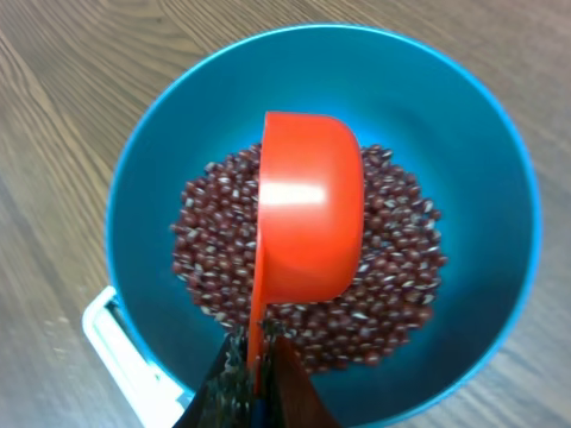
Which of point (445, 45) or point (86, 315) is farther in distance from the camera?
point (445, 45)

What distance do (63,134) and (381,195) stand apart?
0.258 metres

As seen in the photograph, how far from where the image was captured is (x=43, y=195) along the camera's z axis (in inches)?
11.39

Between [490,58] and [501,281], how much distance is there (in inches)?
7.84

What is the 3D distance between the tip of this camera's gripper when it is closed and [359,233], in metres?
0.041

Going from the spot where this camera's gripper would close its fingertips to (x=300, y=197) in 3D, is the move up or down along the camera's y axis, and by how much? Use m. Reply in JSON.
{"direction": "up", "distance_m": 0.039}

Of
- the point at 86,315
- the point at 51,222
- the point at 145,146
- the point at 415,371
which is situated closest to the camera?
the point at 415,371

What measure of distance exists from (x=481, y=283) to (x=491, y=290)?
0.035 ft

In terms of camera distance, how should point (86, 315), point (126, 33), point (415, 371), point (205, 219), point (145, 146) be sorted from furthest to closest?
point (126, 33), point (86, 315), point (205, 219), point (145, 146), point (415, 371)

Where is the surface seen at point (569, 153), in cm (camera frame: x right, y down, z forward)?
(17.7, -3.7, 24.7)

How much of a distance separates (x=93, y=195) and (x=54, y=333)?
0.329ft

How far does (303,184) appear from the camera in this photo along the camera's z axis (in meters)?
0.102

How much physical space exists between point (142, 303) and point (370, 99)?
0.147 m

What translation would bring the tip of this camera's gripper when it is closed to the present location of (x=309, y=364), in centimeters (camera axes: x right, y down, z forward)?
(1.6, 3.4, 8.1)

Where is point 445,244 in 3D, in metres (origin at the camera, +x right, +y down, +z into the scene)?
(0.077, 0.015, 0.190)

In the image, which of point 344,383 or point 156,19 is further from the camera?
point 156,19

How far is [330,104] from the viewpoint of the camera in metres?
0.209

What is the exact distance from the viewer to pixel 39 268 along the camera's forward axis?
27.0 cm

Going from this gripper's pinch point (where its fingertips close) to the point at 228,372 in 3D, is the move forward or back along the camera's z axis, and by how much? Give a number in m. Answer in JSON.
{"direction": "back", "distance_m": 0.024}

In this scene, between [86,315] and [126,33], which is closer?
[86,315]

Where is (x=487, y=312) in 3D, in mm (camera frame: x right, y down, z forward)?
(73, 35, 142)

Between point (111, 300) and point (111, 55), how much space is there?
216mm

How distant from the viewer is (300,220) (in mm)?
102

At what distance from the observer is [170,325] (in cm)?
16.3

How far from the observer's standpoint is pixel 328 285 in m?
0.112

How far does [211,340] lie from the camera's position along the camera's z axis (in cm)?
17.3

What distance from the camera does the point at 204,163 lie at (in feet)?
0.693
